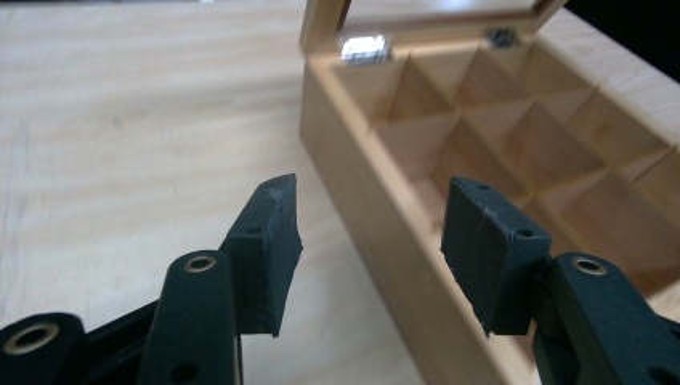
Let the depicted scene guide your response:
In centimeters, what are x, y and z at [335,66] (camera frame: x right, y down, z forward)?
(-0.3, -8.8, 24.1)

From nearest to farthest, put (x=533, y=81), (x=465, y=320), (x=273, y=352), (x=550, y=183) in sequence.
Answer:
(x=465, y=320) → (x=273, y=352) → (x=550, y=183) → (x=533, y=81)

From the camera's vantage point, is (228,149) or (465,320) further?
(228,149)

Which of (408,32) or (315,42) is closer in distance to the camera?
(315,42)

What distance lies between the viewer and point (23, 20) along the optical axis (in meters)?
0.341

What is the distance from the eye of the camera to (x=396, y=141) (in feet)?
0.728

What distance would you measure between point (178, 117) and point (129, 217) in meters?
0.100

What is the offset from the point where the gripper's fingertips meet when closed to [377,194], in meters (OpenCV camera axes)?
(0.011, -0.006, 0.076)

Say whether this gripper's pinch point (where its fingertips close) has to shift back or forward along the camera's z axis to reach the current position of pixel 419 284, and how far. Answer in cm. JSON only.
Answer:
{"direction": "forward", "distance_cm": 5.8}

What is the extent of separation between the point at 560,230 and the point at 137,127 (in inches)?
11.88

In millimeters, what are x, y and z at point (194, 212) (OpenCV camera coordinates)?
(-99, 13, 236)

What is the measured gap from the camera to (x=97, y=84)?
300 millimetres

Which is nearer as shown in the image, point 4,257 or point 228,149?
point 4,257

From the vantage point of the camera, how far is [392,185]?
0.178m

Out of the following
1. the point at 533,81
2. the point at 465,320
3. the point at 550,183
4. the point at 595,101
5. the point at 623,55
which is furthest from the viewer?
the point at 623,55

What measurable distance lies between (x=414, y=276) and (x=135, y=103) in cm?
26.8

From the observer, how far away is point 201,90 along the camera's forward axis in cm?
31.5

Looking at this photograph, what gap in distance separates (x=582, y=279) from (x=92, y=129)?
1.053 ft

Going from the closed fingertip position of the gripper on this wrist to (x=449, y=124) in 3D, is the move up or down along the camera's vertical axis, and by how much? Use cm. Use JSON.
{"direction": "up", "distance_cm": 5.2}

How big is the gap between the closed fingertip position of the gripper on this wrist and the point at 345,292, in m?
0.117

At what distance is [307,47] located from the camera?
9.32 inches

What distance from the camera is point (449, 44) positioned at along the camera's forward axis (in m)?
0.279

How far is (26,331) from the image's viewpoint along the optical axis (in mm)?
53

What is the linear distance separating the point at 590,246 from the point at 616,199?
0.038 metres

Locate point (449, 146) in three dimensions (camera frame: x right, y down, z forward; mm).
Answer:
(77, -32, 243)

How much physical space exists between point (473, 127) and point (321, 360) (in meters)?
0.166

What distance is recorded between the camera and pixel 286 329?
199 mm
